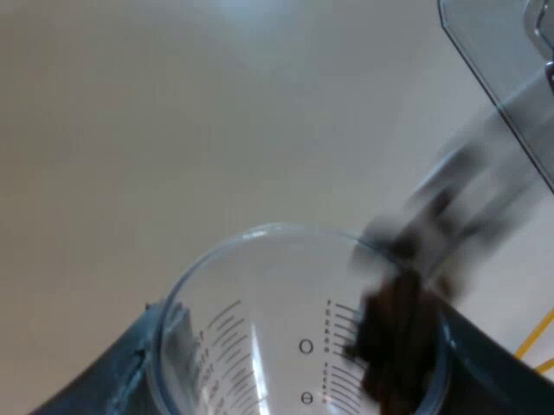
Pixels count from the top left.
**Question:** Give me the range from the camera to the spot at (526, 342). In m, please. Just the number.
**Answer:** 0.773

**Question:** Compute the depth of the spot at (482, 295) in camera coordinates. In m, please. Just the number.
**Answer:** 0.762

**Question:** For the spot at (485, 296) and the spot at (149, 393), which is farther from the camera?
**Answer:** spot at (485, 296)

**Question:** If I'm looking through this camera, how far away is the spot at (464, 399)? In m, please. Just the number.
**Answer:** 0.085

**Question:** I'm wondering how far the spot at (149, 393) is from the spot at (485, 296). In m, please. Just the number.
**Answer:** 0.752

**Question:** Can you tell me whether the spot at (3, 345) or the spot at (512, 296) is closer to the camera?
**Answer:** spot at (3, 345)

